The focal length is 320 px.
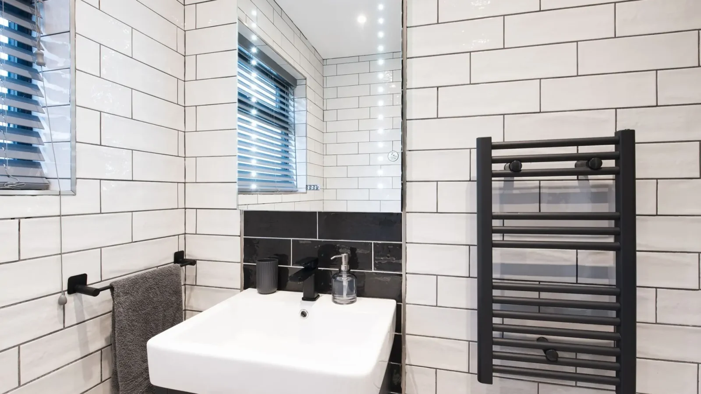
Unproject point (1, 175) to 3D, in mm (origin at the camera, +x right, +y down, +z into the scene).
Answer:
(-840, -51, 781)

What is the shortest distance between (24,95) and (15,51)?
0.10 m

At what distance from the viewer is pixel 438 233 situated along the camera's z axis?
99 cm

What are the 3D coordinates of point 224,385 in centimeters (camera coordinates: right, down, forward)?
(-28, 42, 72)

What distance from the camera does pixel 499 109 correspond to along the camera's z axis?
3.09ft

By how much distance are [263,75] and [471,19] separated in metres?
0.73

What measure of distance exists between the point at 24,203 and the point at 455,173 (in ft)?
3.58

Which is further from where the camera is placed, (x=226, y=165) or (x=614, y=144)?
(x=226, y=165)

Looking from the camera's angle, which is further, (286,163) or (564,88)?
(286,163)

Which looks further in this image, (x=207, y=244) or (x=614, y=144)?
(x=207, y=244)

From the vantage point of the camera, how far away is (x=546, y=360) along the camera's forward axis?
0.86m

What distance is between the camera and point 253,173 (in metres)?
1.20

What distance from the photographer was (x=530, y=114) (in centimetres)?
93

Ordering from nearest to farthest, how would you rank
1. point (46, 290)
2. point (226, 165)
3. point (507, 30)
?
point (46, 290) < point (507, 30) < point (226, 165)

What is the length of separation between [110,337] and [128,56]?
2.79ft

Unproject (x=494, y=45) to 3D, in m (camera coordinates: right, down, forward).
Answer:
(0.42, -0.44, 0.94)

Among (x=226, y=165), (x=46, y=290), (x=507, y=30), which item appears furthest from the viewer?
(x=226, y=165)

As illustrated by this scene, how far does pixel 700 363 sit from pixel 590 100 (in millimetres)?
746

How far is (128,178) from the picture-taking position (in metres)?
1.00

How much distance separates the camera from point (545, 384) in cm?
93

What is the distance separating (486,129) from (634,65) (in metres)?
0.40

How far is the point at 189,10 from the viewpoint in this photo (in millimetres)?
1211

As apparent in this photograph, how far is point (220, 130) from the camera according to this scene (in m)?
1.18
